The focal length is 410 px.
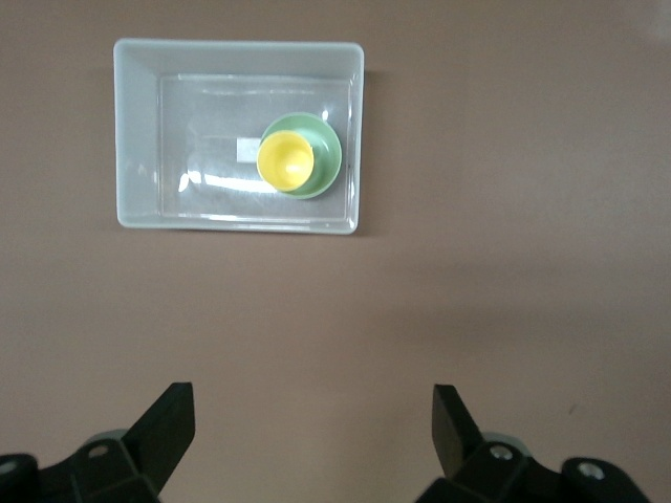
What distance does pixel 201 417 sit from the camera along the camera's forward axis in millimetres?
667

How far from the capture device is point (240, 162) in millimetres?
625

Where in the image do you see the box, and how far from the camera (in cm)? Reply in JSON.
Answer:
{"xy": [137, 137], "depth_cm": 57.2}

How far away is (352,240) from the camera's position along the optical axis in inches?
24.97

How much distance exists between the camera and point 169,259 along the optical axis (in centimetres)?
64.1

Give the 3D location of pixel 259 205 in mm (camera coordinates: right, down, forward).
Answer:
(-123, -78, 632)

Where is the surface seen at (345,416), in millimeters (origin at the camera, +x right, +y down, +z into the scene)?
(11, 263, 663)

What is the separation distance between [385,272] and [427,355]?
151mm

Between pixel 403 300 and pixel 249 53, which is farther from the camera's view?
pixel 403 300

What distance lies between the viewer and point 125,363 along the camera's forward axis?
659 millimetres

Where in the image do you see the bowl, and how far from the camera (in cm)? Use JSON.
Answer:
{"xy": [327, 157], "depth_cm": 58.4}

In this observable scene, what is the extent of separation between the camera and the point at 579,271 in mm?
633

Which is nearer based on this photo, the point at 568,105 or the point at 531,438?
the point at 568,105

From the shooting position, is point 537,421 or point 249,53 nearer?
point 249,53

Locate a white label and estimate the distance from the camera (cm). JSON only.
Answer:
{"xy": [249, 150], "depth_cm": 62.3}

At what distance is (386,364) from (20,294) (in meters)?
0.600

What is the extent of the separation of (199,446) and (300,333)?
25.9cm

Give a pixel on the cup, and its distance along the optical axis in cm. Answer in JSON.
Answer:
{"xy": [285, 159], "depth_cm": 54.5}

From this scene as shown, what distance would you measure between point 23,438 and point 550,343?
2.893 ft

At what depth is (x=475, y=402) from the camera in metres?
0.657

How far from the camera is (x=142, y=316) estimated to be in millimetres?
651
